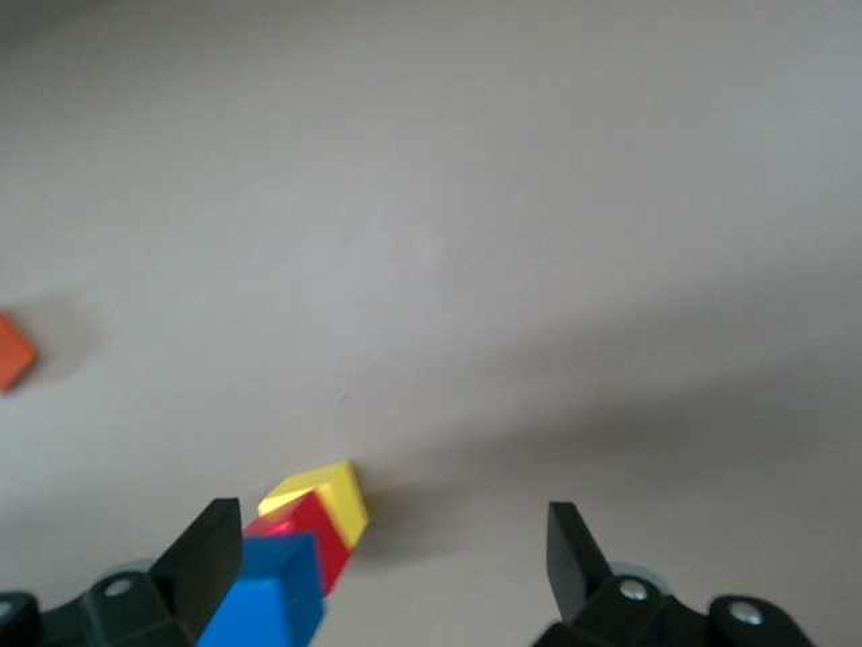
In the left-right direction, how far is the blue block at pixel x=271, y=607 from the fingers? I need it in millimeters. Leave out the unit. Use signs: + is right.
=> -60
Measure the sideways offset of the red block at pixel x=303, y=515 from the jaws. I need it in millimeters. Leave out the unit. Count right as positive.
=> -63
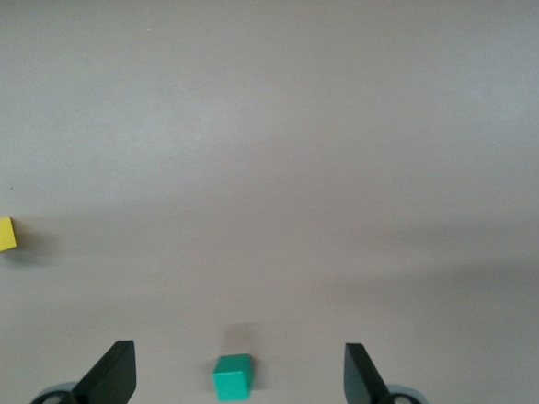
In the left-right direction, how far is the green cube from the fingers? I need it in millimeters. Leave out the unit. Count right as positive.
=> -37
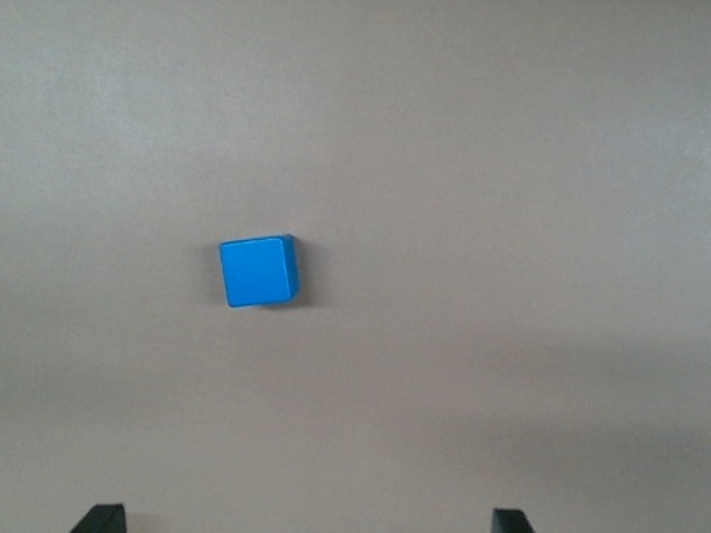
In the left-right direction, how far is the blue block at pixel x=261, y=272 from the fingers? I need it in millimeters. Leave out the unit. Use signs: + is right.
=> -56
